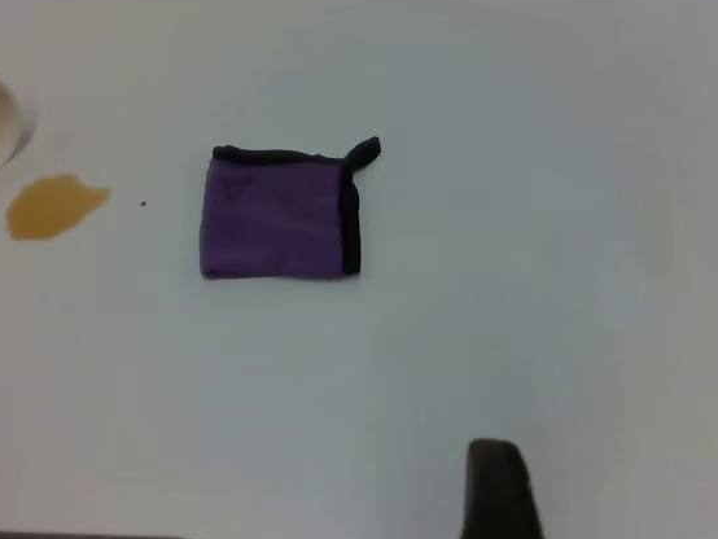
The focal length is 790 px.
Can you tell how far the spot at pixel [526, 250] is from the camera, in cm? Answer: 56.7 cm
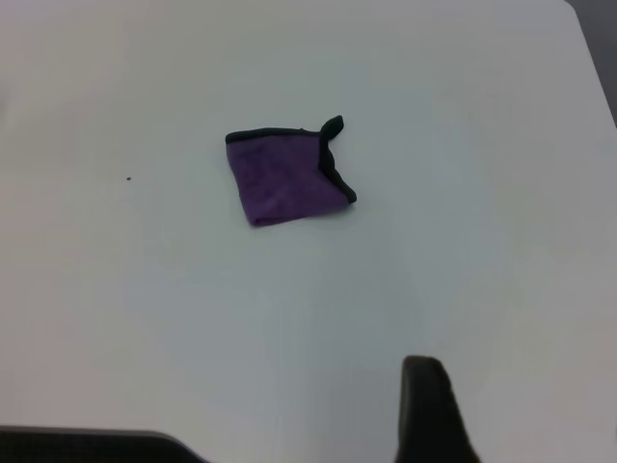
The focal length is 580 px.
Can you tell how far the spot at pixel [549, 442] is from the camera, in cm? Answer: 45.8 cm
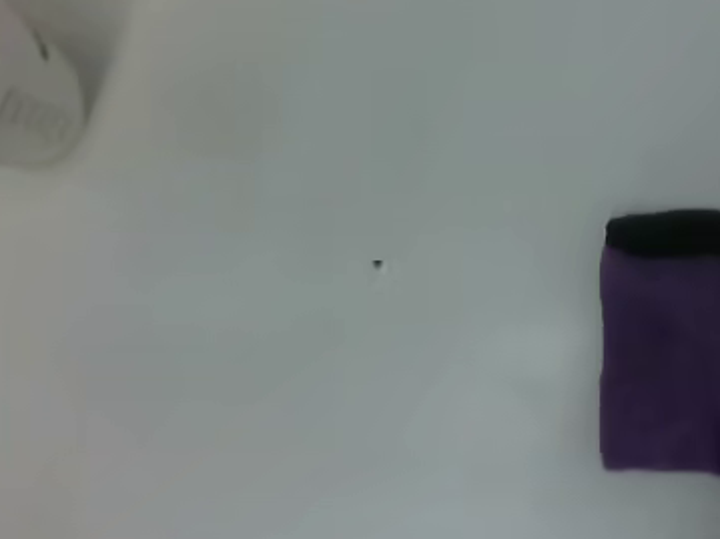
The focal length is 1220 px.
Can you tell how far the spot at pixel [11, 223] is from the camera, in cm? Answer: 57.0 cm
